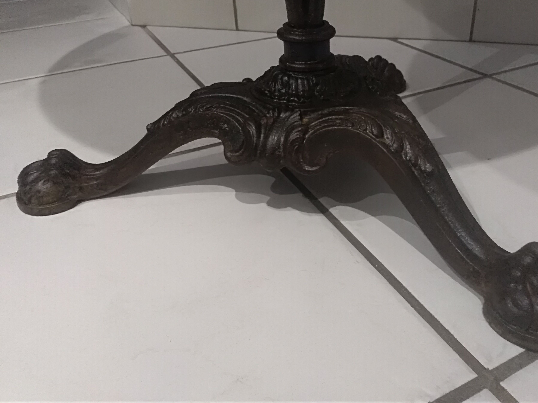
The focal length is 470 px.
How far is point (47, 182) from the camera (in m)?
0.378
